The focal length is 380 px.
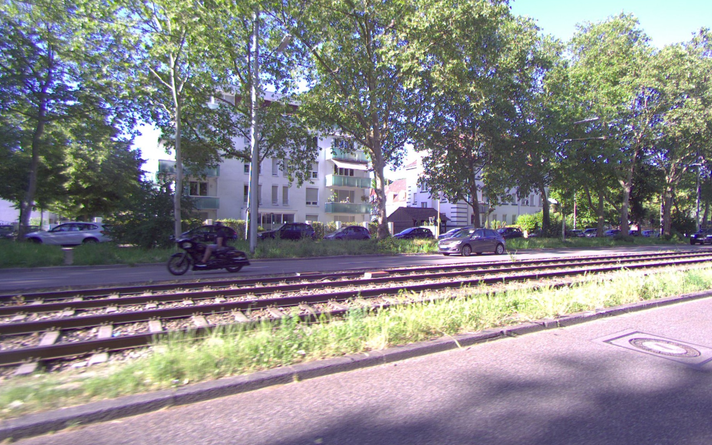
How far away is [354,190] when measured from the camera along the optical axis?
1800 inches

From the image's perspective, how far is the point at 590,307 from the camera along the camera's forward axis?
21.1 ft

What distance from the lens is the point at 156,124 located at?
22541 mm

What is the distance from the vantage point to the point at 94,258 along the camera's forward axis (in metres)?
15.0

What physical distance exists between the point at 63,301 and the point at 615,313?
34.9ft

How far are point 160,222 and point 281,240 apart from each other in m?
6.41

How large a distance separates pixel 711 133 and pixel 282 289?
40960 millimetres

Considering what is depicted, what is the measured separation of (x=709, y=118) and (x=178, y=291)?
40.7 m

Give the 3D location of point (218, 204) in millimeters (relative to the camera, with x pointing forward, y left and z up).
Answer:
(37841, 13419, 1705)

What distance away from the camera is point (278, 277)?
10.6m

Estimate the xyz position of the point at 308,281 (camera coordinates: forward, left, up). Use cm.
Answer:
(1087, 133, -160)

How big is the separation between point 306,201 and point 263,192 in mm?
4851

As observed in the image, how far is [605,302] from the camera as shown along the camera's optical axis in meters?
6.74

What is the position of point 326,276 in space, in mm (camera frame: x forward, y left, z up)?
(11294, 855, -1504)

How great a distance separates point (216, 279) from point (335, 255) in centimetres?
960

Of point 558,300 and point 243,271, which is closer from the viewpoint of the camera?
point 558,300

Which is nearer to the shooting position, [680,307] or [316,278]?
[680,307]

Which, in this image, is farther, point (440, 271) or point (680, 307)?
point (440, 271)

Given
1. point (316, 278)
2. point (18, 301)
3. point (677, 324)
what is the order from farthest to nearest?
point (316, 278) > point (18, 301) > point (677, 324)

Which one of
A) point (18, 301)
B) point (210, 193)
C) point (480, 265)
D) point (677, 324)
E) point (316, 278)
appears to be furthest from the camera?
point (210, 193)

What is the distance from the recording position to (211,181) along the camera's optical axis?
3752 centimetres

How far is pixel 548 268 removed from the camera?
13.9 m

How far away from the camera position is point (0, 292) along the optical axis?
27.6ft
